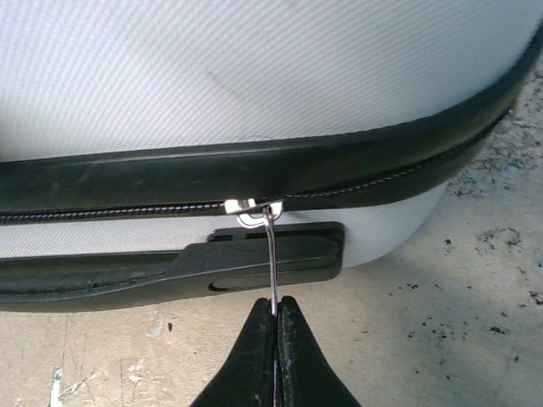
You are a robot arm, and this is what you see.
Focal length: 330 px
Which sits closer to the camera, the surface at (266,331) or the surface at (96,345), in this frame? The surface at (266,331) is nearer.
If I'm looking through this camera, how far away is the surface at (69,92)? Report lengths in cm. Somewhere near 6.5 centimetres.
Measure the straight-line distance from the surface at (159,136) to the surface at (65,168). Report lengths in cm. Around 2.3 centimetres, point to point.
